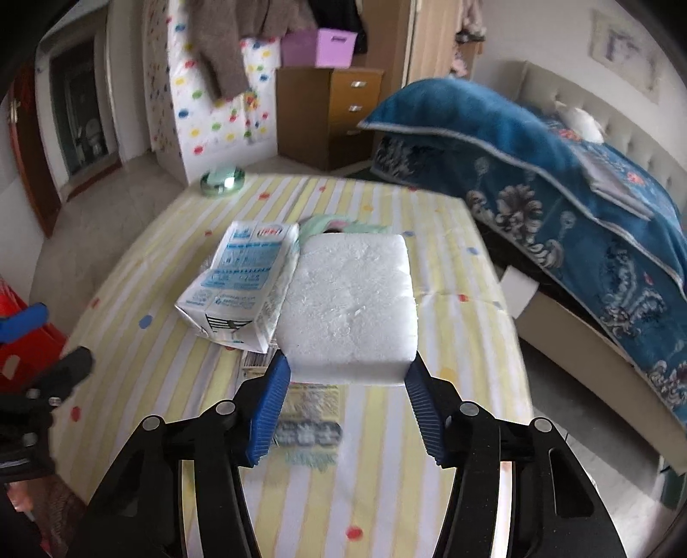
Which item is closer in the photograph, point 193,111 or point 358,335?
point 358,335

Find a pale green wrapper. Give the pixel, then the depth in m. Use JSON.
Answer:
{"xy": [326, 223], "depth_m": 0.276}

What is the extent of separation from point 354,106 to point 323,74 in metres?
0.252

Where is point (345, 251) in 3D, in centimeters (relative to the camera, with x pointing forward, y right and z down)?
(15.2, -0.1, -2.3)

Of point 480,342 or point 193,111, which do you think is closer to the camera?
point 480,342

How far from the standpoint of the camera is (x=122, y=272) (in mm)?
221

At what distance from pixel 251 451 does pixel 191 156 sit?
1.468m

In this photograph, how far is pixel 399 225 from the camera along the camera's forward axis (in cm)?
29.9

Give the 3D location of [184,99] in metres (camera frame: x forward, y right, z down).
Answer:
(0.828, -0.775, -0.915)

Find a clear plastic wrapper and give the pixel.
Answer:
[307, 425]

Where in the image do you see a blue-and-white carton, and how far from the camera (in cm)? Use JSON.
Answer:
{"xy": [243, 283], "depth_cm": 17.1}

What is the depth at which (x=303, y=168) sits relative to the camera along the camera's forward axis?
1.349 metres

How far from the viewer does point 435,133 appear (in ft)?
1.173

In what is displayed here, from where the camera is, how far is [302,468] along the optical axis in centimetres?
13.0

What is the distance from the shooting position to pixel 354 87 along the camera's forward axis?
1037mm

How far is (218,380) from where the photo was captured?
161 mm

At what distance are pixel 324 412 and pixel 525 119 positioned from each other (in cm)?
50.9

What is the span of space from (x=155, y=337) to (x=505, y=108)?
564 millimetres

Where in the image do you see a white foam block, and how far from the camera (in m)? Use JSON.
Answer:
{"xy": [350, 305], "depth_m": 0.125}

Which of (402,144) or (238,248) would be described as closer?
(238,248)

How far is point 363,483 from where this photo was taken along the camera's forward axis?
126 mm
